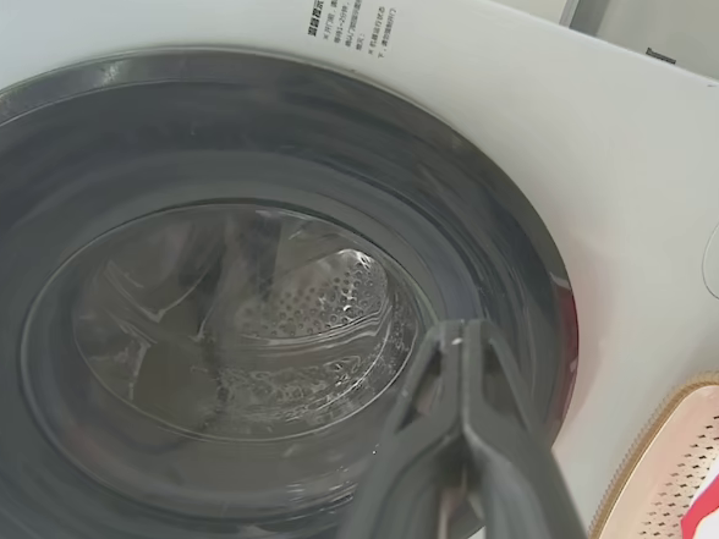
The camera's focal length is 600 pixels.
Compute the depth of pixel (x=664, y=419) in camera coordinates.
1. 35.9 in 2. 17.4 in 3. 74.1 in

2

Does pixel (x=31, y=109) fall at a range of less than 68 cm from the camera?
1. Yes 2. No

1

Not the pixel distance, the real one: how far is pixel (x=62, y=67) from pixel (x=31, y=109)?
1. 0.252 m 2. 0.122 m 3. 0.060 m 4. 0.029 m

4

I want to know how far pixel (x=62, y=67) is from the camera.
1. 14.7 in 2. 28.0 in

1

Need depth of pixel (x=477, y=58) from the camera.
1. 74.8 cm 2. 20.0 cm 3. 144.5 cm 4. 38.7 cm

4

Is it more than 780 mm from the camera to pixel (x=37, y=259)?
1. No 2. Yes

1

